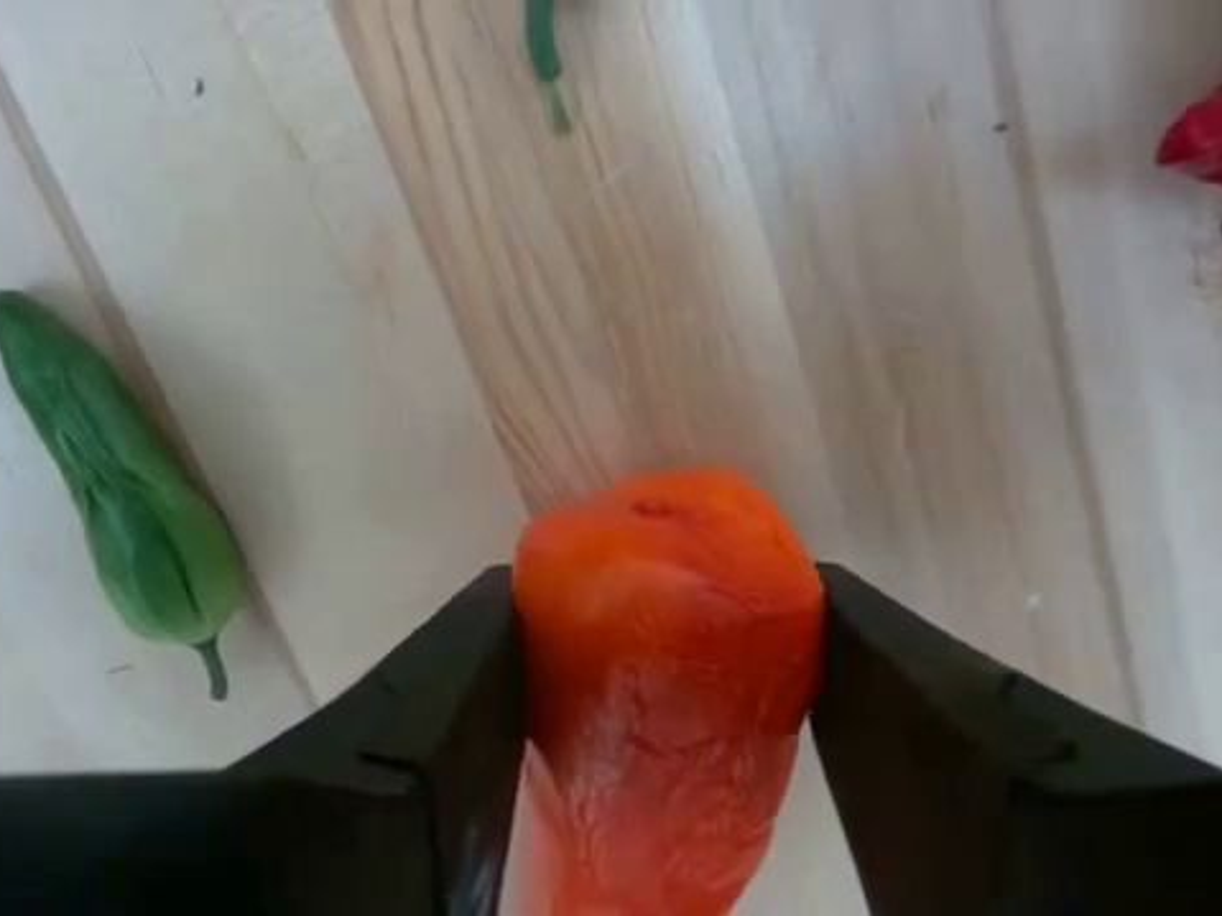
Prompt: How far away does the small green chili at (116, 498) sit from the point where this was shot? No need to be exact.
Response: 0.11 meters

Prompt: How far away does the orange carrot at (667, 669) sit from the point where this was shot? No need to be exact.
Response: 0.09 meters

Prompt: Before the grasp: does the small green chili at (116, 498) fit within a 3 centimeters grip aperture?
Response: yes

